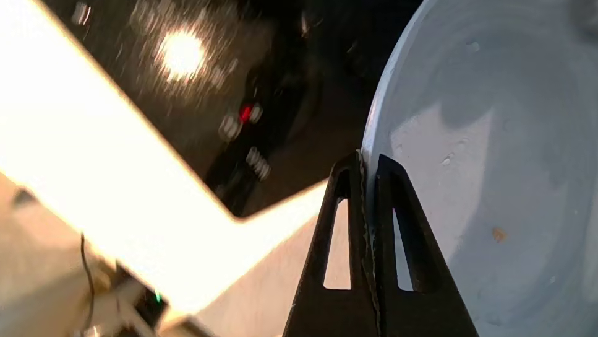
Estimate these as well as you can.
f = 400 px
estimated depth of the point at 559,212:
20.7 centimeters
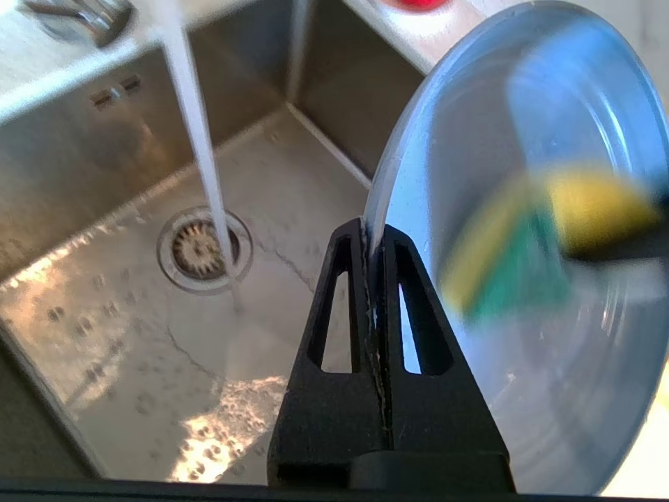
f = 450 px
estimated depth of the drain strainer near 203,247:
58.1 centimeters
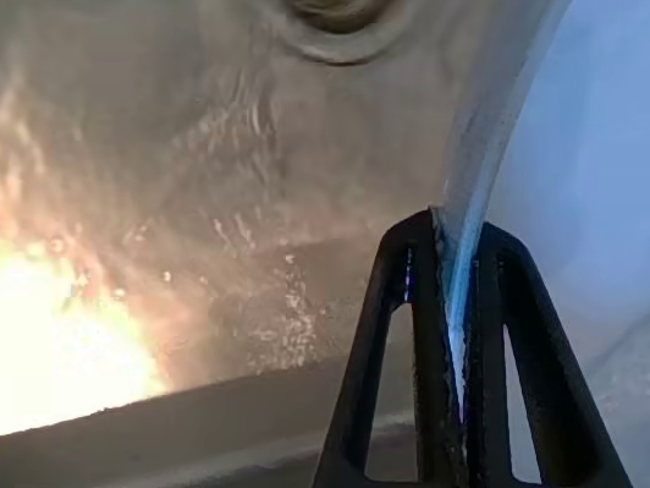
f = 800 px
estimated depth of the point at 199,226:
42.7 centimeters
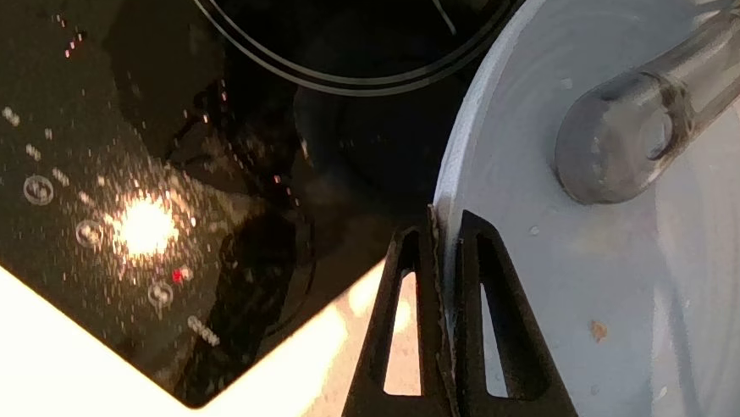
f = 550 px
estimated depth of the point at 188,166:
28.5 centimeters
